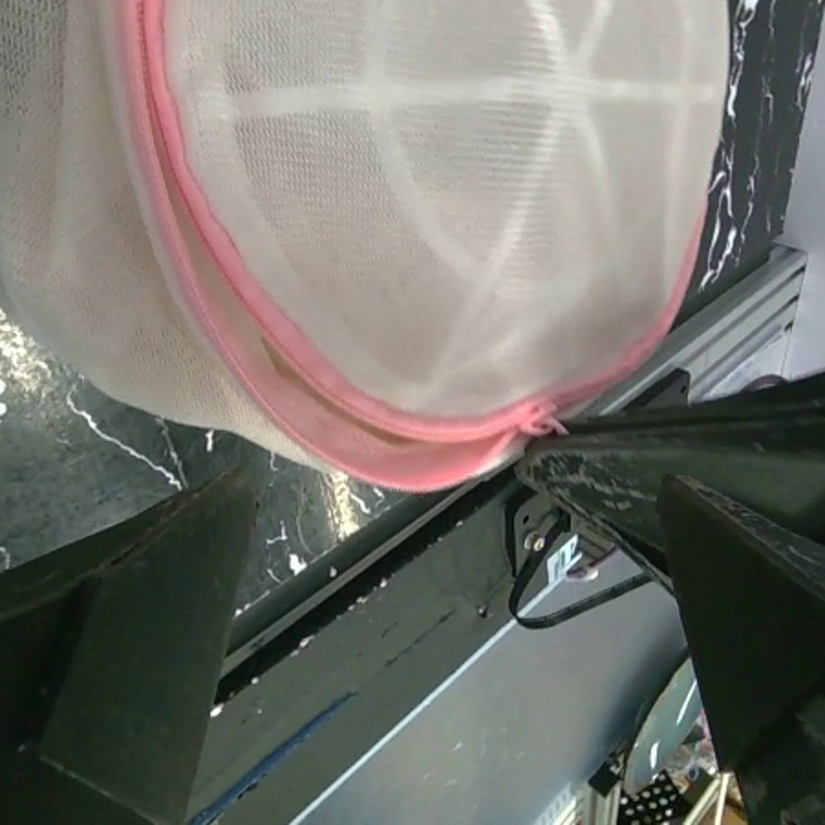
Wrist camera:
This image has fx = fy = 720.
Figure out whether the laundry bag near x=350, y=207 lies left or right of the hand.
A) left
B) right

A)

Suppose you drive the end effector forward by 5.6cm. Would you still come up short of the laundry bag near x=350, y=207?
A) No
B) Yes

A)

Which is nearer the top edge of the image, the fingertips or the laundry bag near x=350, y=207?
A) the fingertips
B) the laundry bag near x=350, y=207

B)

